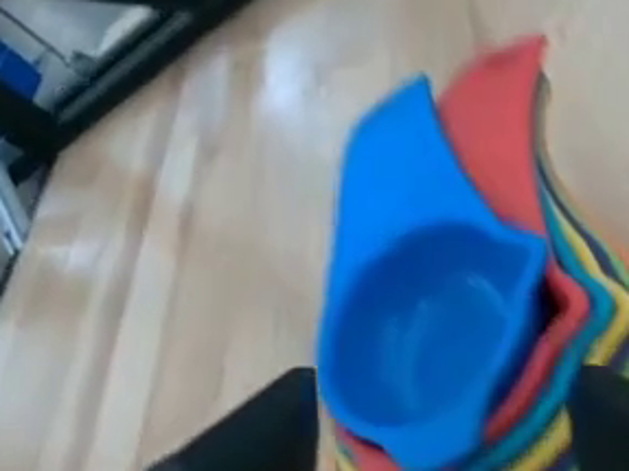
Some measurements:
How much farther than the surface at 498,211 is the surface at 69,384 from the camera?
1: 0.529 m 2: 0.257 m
2
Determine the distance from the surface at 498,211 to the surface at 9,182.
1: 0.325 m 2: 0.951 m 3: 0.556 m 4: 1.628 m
3
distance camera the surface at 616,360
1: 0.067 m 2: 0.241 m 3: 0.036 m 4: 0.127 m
4
